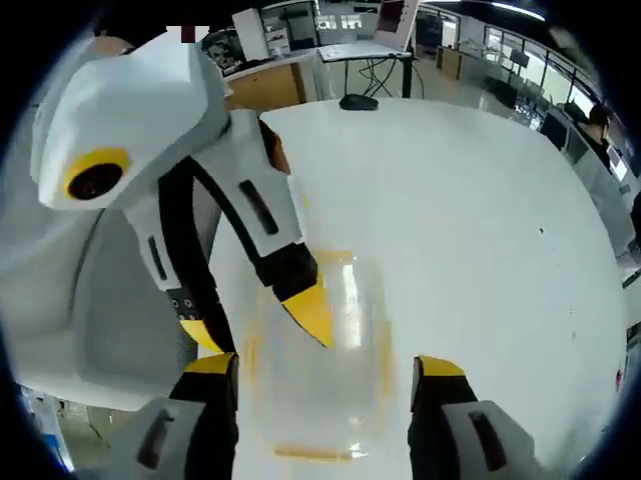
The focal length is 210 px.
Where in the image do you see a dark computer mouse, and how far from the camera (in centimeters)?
[358, 101], 42.5 centimeters

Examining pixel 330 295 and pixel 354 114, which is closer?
pixel 330 295

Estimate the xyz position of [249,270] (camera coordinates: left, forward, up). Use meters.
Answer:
(0.098, 0.276, -0.020)

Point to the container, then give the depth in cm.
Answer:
[315,399], 19.3 cm

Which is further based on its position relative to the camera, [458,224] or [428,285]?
[458,224]

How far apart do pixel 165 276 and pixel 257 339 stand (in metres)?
0.159

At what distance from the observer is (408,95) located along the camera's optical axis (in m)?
0.622

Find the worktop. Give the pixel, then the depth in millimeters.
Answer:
(481, 230), 256 millimeters

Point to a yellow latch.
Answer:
(310,453)

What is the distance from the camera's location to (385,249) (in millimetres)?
264

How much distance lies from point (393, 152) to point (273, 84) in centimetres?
162.6

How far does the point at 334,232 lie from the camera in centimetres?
28.5

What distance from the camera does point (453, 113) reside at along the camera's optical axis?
422mm

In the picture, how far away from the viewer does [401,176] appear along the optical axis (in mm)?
319

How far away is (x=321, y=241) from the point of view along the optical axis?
281mm

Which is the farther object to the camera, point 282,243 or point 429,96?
point 429,96

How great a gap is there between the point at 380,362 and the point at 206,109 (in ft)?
0.814

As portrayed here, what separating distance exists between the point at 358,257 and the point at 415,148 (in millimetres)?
273

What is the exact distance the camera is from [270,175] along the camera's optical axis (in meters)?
0.080

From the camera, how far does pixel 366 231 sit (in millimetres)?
280

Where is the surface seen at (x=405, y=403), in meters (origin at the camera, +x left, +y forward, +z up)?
(-0.092, 0.177, -0.163)
